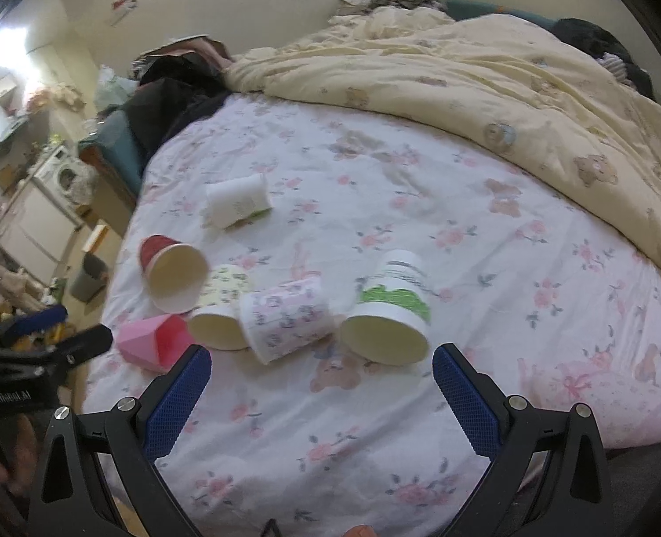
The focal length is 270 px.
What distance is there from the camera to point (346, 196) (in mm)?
355

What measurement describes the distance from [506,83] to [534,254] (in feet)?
1.279

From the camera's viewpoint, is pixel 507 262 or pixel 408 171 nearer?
pixel 507 262

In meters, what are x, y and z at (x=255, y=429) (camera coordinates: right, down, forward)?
(-0.067, 0.146, 0.206)

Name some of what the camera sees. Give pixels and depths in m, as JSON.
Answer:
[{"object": "cream duvet", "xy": [486, 87], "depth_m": 0.355}, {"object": "grey bin", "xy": [88, 278], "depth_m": 1.038}, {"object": "pink-print cup", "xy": [286, 320], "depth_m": 0.211}, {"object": "red cup", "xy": [174, 278], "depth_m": 0.283}, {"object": "green-and-white cup", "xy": [390, 316], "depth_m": 0.177}]

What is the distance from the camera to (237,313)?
0.758 feet

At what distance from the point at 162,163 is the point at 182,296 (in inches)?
17.63

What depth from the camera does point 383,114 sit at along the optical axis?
1.453 ft

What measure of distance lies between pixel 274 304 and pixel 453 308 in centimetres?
16.0

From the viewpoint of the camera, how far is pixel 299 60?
568mm

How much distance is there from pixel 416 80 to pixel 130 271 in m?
0.585

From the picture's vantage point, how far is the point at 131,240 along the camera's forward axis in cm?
39.8

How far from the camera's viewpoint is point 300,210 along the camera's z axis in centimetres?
35.8

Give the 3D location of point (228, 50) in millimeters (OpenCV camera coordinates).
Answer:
(-483, -1065, 925)

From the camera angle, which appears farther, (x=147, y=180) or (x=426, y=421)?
(x=147, y=180)

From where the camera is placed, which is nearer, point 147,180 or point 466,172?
point 466,172

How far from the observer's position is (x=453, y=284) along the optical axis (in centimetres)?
24.3

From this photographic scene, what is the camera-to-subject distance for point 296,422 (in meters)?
0.203
